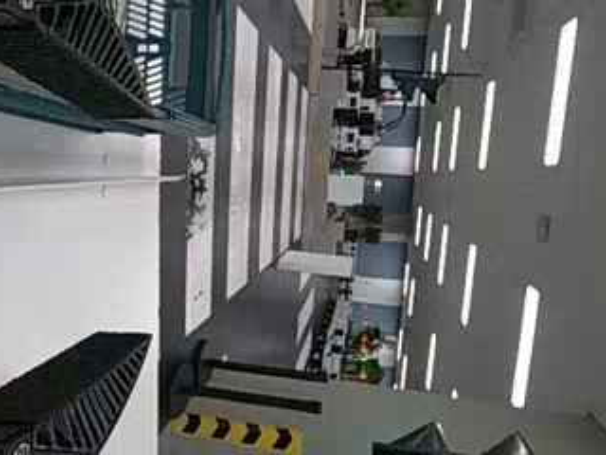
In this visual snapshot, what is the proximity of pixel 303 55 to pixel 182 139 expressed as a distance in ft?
12.773

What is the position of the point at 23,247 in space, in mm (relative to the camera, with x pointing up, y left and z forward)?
(-20, 279, 405)

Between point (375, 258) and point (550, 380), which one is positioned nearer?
point (550, 380)

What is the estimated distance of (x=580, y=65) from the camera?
3376mm

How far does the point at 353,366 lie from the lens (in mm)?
10435

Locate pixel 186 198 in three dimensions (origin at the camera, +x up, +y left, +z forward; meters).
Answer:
(0.175, 0.689, 2.427)

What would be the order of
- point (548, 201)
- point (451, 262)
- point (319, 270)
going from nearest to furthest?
1. point (548, 201)
2. point (319, 270)
3. point (451, 262)

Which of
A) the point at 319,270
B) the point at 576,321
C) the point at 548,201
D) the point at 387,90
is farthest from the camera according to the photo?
the point at 387,90

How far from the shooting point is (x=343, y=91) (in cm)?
670.4

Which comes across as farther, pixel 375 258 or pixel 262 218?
pixel 375 258

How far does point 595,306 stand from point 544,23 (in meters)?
3.005

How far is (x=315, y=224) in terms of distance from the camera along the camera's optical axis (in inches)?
287.01

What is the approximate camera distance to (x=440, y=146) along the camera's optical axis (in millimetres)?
9890

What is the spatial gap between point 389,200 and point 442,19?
224.65 inches

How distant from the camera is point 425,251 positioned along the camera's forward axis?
35.857 ft

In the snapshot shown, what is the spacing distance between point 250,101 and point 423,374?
25.678 ft

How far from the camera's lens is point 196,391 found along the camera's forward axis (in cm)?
245.3

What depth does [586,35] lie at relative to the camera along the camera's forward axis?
10.914 ft

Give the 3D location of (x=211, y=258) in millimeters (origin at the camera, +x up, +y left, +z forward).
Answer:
(-219, 645, 2888)

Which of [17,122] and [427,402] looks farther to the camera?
[427,402]

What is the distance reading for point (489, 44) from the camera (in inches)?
245.10

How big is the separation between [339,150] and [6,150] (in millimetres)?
9614

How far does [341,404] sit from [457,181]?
604.9cm
